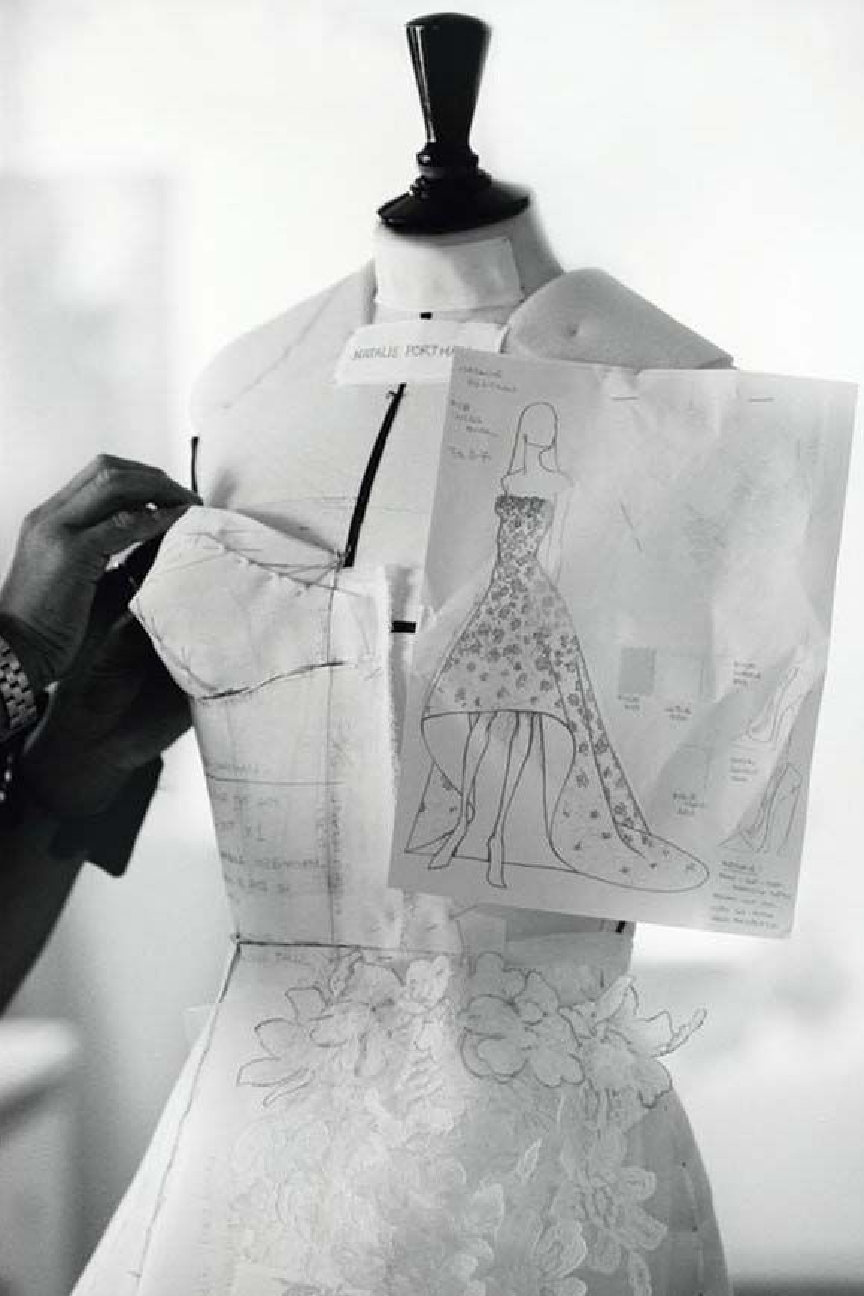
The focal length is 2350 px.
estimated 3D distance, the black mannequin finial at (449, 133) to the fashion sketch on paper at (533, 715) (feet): 1
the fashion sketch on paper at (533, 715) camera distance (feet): 4
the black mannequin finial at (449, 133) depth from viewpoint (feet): 4
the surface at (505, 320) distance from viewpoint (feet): 4
